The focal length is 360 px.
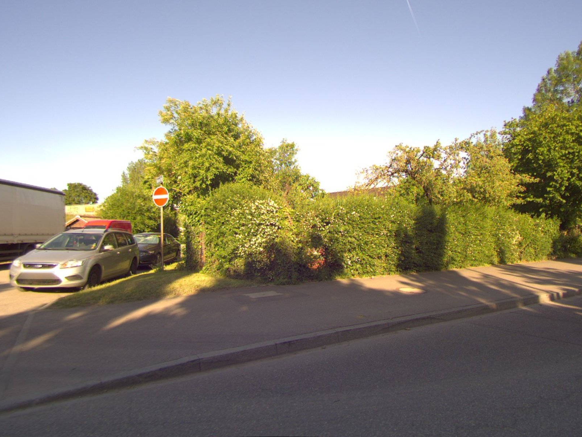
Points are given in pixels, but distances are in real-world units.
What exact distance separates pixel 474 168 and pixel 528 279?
5.13 meters

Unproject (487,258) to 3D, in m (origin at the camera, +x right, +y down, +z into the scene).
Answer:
(7.37, 1.43, 13.63)

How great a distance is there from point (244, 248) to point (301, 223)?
1.63 metres

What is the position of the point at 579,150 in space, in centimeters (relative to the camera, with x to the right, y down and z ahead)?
(1250, -282, 1593)

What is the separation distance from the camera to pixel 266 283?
8.83 m

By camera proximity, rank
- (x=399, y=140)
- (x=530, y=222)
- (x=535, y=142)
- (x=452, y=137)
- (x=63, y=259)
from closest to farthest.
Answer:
(x=63, y=259) < (x=399, y=140) < (x=452, y=137) < (x=530, y=222) < (x=535, y=142)

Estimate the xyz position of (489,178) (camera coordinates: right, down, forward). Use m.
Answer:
(7.71, -1.47, 14.18)

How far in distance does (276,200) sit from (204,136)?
489 centimetres

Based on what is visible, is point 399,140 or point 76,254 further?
point 399,140

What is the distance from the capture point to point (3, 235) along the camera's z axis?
14.8m

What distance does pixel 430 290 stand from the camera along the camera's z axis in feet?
26.2

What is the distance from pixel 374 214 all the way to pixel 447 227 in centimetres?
320

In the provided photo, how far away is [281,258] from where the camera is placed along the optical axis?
9097 mm

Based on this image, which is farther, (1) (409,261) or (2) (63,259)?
(1) (409,261)

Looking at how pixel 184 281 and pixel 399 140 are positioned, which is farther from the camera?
pixel 399 140

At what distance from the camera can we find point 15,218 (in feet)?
50.6

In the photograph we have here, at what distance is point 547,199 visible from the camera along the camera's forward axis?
56.5 ft

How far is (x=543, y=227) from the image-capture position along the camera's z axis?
16.3 m

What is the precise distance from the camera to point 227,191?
382 inches

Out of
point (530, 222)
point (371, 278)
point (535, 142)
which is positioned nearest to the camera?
point (371, 278)

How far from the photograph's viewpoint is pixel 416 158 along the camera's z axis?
36.5 ft

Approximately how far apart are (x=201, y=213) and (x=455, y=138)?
9641 millimetres

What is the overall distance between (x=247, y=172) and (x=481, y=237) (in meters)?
8.92
